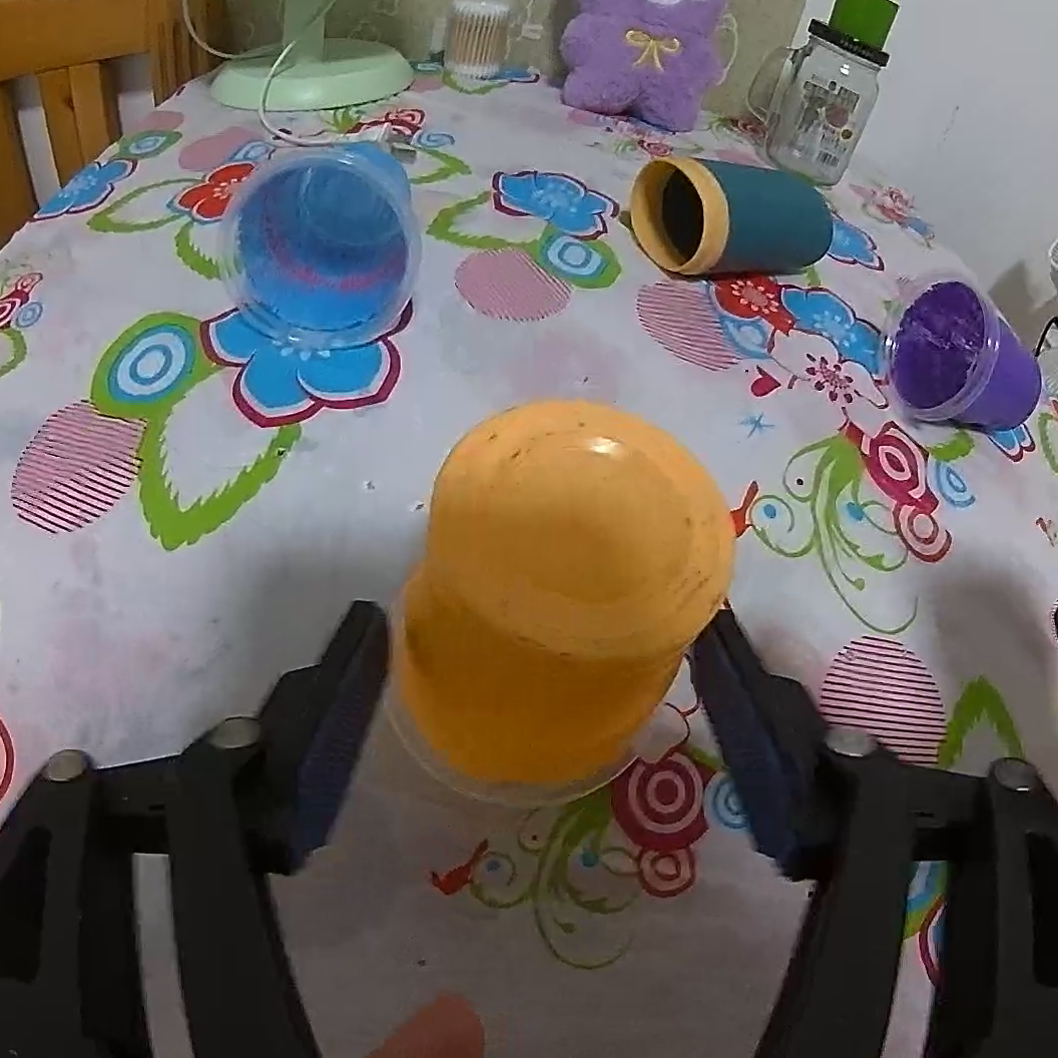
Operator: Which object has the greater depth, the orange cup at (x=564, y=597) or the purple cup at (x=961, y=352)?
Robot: the purple cup
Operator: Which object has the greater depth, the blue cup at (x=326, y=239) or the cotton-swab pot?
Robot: the cotton-swab pot
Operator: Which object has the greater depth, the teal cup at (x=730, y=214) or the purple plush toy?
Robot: the purple plush toy
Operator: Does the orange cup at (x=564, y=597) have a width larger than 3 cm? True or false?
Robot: true
